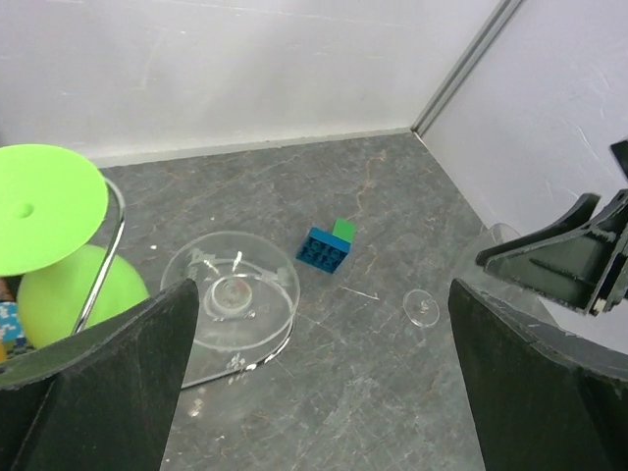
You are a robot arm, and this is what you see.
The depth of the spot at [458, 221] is eighty-five centimetres.
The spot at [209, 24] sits fifty-six centimetres from the camera.
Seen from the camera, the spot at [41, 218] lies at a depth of twenty centimetres.
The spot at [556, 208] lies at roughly seventy-eight centimetres from the camera.
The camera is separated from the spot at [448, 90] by ninety-one centimetres.
